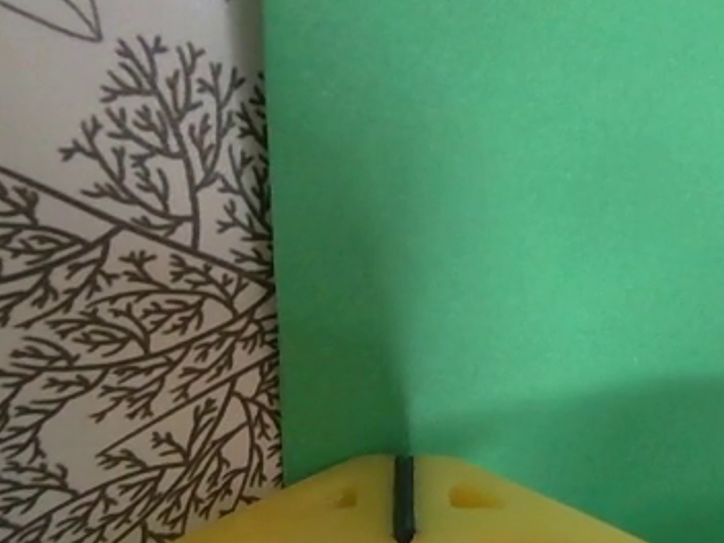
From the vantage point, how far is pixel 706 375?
12.0 centimetres

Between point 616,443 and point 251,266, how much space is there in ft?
0.22

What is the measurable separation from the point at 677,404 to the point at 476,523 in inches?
2.26

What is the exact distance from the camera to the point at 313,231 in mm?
76

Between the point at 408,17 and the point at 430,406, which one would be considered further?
the point at 430,406

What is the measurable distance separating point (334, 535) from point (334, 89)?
0.131 ft

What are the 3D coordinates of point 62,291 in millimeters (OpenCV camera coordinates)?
(-24, 1, 66)

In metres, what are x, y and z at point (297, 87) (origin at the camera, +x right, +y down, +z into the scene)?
(-0.006, -0.016, 0.069)

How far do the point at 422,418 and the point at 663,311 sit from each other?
3.9 centimetres

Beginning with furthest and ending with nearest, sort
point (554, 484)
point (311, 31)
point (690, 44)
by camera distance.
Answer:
point (554, 484), point (690, 44), point (311, 31)

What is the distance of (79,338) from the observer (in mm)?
69

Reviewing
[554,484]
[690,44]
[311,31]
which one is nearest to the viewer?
[311,31]

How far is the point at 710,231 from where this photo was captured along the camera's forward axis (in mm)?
107

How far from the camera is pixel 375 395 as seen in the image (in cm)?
8.9

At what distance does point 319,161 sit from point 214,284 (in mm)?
15

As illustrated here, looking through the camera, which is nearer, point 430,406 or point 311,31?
point 311,31

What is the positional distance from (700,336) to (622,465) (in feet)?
0.07

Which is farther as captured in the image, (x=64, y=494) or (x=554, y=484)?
(x=554, y=484)

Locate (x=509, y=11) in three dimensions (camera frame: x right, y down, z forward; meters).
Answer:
(0.014, -0.025, 0.075)

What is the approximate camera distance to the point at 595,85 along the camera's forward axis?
85mm

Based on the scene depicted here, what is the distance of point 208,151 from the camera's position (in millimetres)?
68

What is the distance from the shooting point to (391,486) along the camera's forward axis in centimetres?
8.3

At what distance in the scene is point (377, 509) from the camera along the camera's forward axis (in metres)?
0.08
